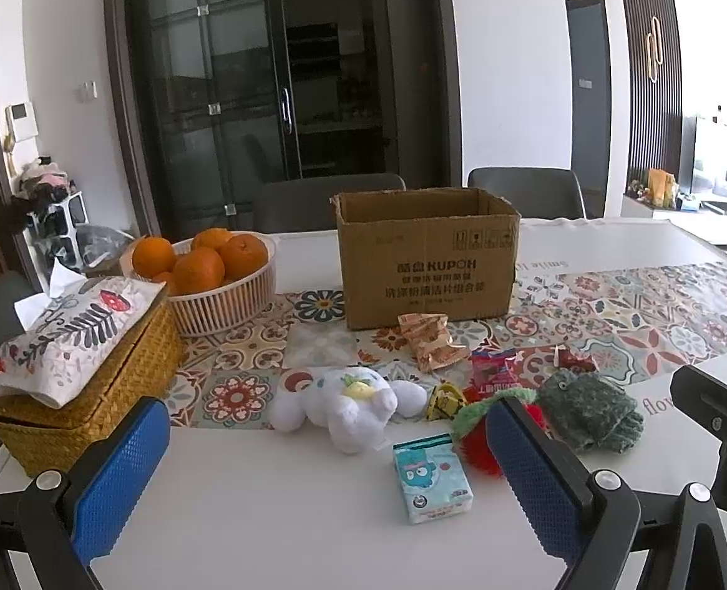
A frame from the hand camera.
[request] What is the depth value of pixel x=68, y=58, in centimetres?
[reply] 117.4 centimetres
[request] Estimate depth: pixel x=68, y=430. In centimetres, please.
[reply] 23.6 centimetres
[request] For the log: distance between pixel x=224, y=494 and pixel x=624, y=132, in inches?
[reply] 129.8 inches
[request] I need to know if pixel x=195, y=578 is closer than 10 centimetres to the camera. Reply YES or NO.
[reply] NO
